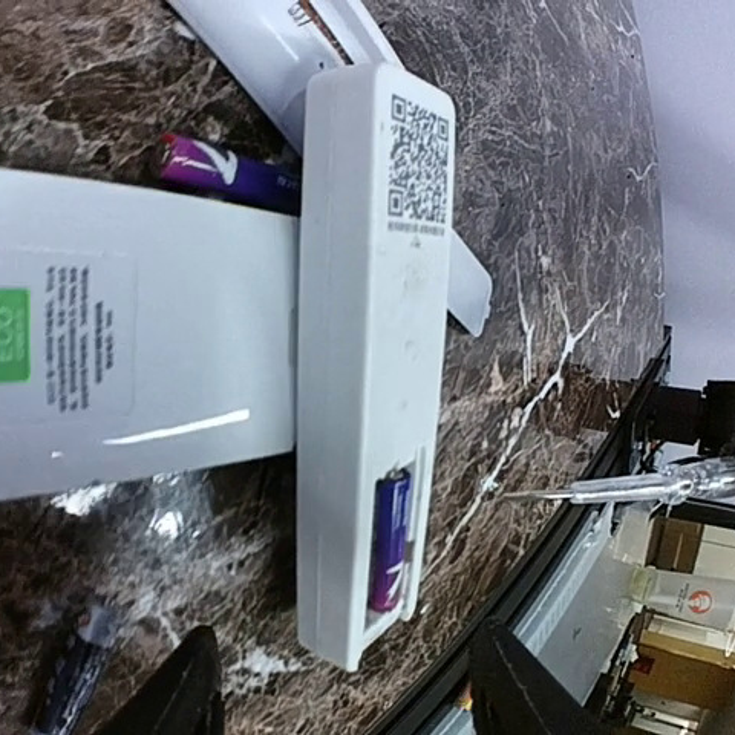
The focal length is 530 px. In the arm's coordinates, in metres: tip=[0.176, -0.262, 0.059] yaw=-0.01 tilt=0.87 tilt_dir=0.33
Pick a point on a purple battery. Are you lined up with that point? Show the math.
Purple battery: at (389, 552)
Spot straight below the gripper: (203, 564)
Offset right in the picture ~ 0.033 m
Offset up in the picture ~ 0.003 m
Picture right, in the arm's axes = (cos(yaw), sin(yaw)) = (cos(-0.01), sin(-0.01)) = (1.000, -0.010)
Picture up, in the arm's axes = (-sin(yaw), cos(yaw)) = (0.010, 1.000)
Move = offset right * picture right + offset up * picture up = 0.033 * (1.000, -0.010) + 0.003 * (0.010, 1.000) = (0.033, 0.003) m
Goal = tip + move = (0.176, -0.262) + (0.033, 0.003) = (0.209, -0.259) m
Length of the move = sqrt(0.033**2 + 0.003**2) = 0.033 m
Lined up (within 0.02 m)? 0.033 >= 0.02, so no
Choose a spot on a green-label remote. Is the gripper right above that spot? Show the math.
Green-label remote: at (58, 352)
Spot straight below the gripper: (203, 564)
Offset right in the picture ~ -0.036 m
Offset up in the picture ~ 0.060 m
Picture right, in the arm's axes = (cos(yaw), sin(yaw)) = (cos(-0.01), sin(-0.01)) = (1.000, -0.010)
Picture up, in the arm's axes = (-sin(yaw), cos(yaw)) = (0.010, 1.000)
Move = offset right * picture right + offset up * picture up = -0.036 * (1.000, -0.010) + 0.060 * (0.010, 1.000) = (-0.035, 0.060) m
Goal = tip + move = (0.176, -0.262) + (-0.035, 0.060) = (0.141, -0.202) m
Length of the move = sqrt((-0.035)**2 + 0.060**2) = 0.069 m
Lined up (within 0.02 m)? 0.069 >= 0.02, so no
